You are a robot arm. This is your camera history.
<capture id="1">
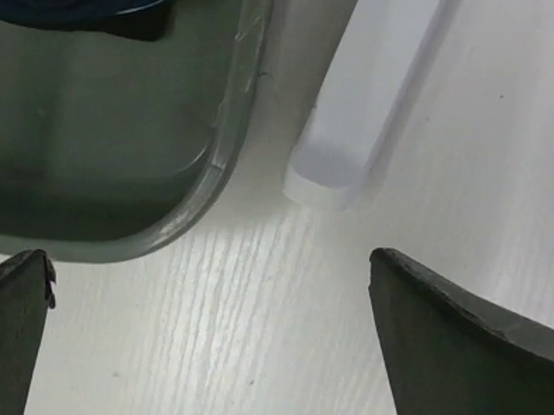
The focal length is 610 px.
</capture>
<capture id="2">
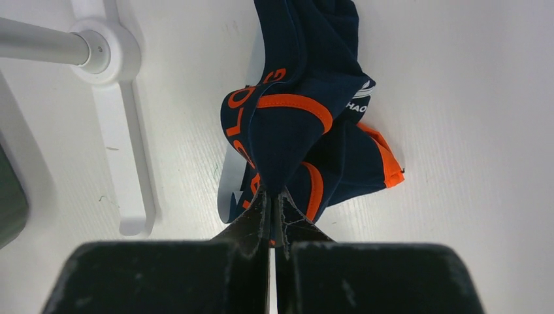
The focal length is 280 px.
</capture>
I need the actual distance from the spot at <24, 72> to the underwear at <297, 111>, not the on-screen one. 29.8 cm
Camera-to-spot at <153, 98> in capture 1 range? 28.0 cm
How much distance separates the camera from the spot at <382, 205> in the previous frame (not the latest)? 25.8 cm
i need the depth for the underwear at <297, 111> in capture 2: 16.3 cm
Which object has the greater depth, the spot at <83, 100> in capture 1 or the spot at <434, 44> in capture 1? the spot at <83, 100> in capture 1
